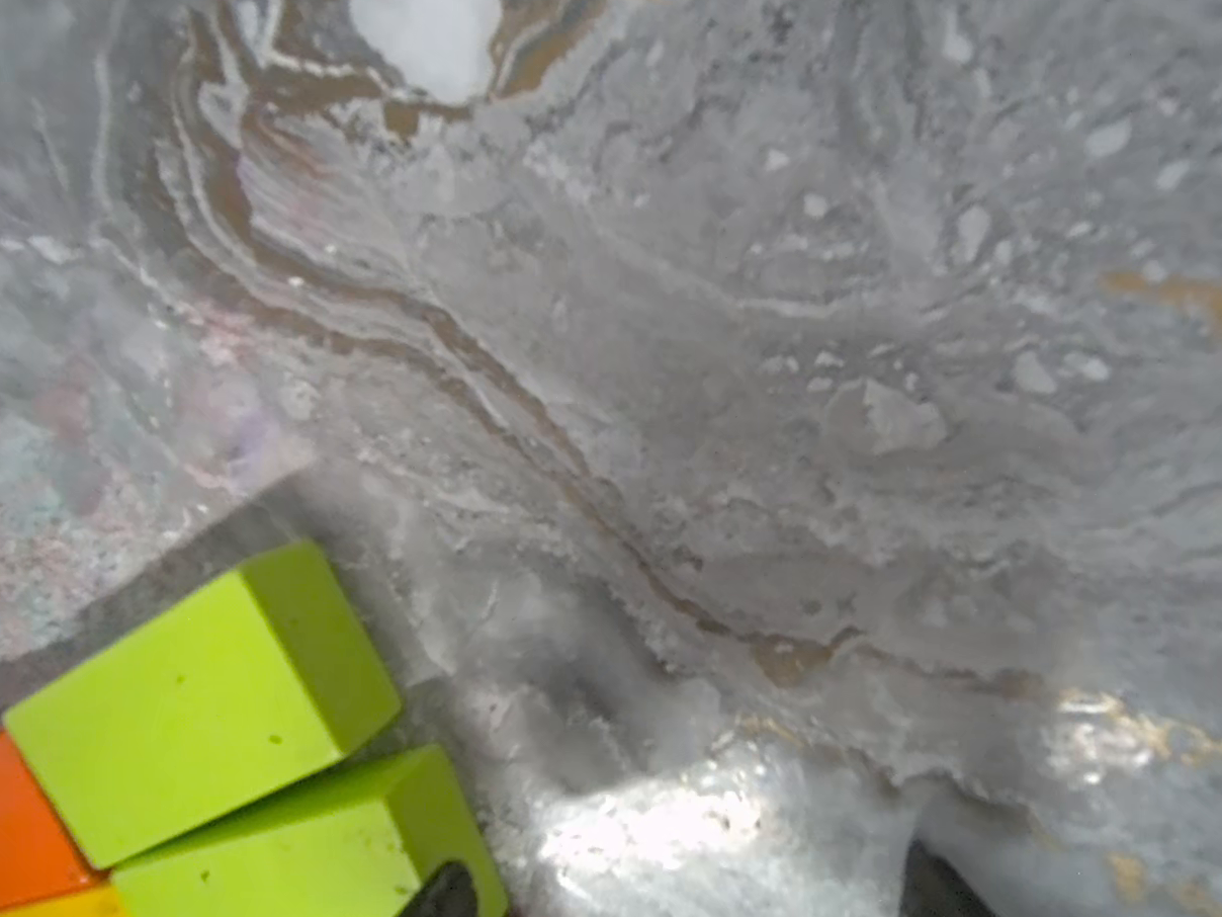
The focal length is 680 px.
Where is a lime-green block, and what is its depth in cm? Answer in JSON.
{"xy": [245, 689], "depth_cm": 9.8}
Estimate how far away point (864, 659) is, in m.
0.093
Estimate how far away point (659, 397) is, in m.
0.092
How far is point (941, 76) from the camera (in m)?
0.078
